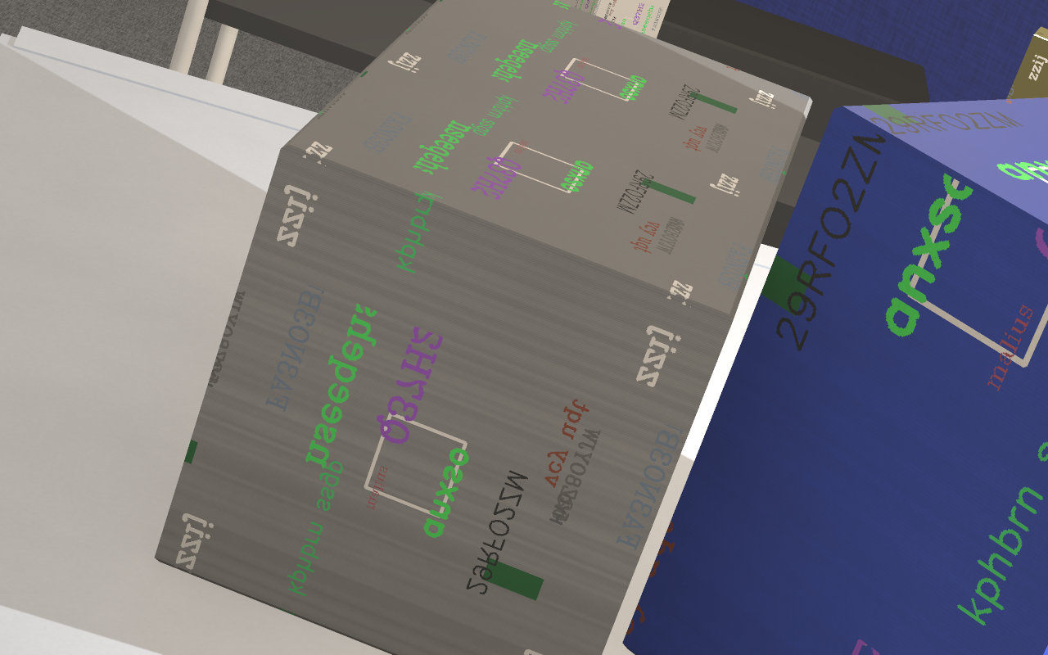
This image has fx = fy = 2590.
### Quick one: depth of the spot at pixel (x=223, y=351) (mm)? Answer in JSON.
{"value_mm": 378}

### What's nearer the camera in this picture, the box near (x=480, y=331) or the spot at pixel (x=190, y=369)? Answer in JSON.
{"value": "box near (x=480, y=331)"}

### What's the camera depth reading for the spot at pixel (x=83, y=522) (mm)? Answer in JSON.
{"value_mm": 396}

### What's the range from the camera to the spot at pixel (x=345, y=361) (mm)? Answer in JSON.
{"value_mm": 375}

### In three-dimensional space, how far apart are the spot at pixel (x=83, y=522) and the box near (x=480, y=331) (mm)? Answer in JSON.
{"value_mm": 73}

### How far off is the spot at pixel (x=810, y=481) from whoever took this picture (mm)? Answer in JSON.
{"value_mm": 388}

